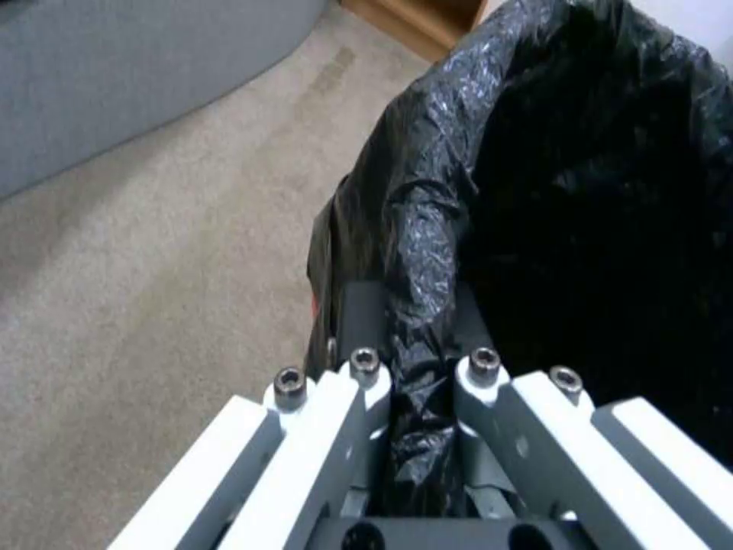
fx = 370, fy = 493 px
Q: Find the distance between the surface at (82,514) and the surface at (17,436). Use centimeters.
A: Somewhere around 8.3 centimetres.
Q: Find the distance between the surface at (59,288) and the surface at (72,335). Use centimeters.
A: About 5.3 centimetres apart.
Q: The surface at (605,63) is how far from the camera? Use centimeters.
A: Approximately 15.3 centimetres.
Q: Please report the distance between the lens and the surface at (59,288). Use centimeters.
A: Looks like 41.3 centimetres.
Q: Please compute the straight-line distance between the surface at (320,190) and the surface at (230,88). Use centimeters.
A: They're about 23.6 centimetres apart.
